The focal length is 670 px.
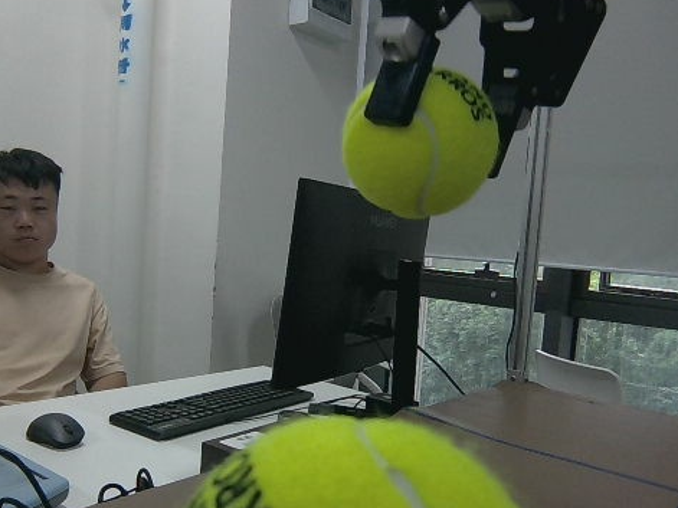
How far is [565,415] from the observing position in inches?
42.91

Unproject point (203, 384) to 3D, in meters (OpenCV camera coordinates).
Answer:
(-0.309, 0.299, 1.497)

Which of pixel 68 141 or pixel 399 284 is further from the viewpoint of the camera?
pixel 68 141

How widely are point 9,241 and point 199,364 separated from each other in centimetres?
97.1

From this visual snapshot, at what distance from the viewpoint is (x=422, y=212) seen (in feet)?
1.01

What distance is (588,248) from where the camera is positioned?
7.709 ft

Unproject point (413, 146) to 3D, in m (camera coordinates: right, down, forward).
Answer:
(0.031, -0.045, 0.287)

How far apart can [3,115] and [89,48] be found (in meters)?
0.45

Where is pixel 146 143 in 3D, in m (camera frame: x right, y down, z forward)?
(-0.724, -0.416, 2.495)

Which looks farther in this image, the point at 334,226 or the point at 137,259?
the point at 137,259

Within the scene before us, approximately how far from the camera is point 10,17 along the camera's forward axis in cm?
234.9

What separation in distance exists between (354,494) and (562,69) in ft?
0.95

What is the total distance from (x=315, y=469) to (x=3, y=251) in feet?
5.57

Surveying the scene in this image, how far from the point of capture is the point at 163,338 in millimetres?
2483

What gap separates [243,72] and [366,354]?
150.7 cm

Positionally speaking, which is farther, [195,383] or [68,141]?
[68,141]

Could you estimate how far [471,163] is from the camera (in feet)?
0.97

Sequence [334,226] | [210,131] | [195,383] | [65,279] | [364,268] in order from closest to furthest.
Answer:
1. [334,226]
2. [364,268]
3. [195,383]
4. [65,279]
5. [210,131]

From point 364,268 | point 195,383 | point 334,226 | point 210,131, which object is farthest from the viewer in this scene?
point 210,131

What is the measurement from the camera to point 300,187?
94.8 centimetres

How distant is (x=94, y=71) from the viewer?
2.61 meters

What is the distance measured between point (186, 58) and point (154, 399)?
4.883 feet

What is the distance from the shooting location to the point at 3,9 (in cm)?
232.5
